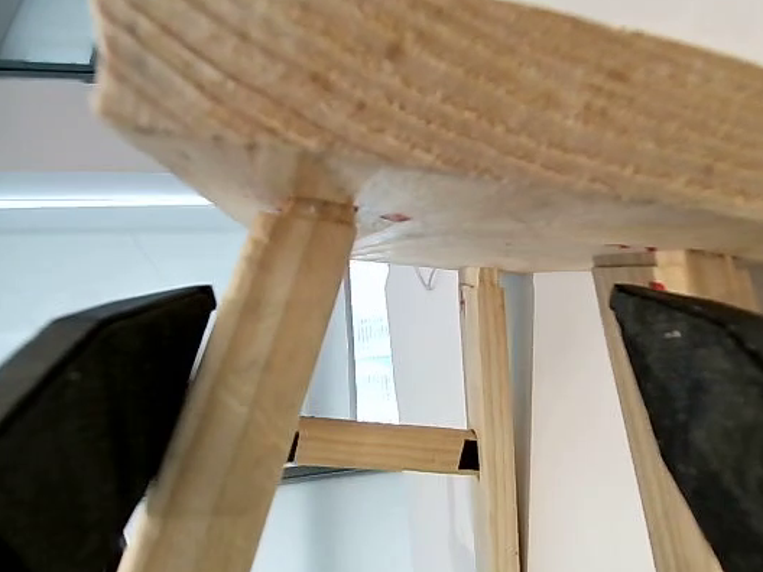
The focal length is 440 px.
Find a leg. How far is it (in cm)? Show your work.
Pixel: (197, 540)
Opposite edges: (194, 385), (296, 418)
Span in pixels = √((296 - 194)² + (418 - 385)²) = 107 px
Real span ≈ 1.5 cm
Distance = focal length · real span / span in pixels = 440 · 1.5 / 107 = 6.2 cm
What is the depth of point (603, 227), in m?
0.079
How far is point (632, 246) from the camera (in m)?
0.095
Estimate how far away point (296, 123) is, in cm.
5.2
